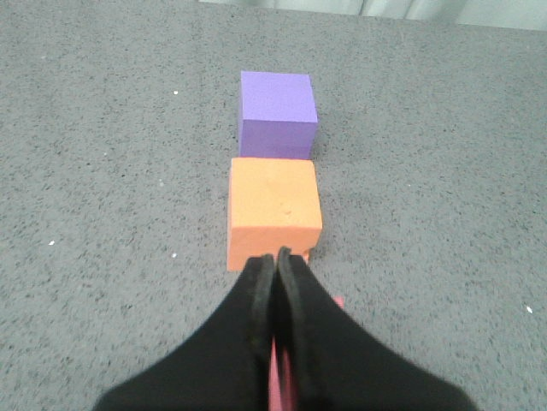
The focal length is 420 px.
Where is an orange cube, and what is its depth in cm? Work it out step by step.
Position in the image: (274, 210)
Edge pixels: (274, 158), (274, 255)
Apparent size = 255 - 158 = 97 px
True size ≈ 6.9 cm
Depth = focal length × true size / apparent size = 420 × 6.9 / 97 = 29.9 cm
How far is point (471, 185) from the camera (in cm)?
39.8
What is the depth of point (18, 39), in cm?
44.8
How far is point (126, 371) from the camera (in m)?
0.26
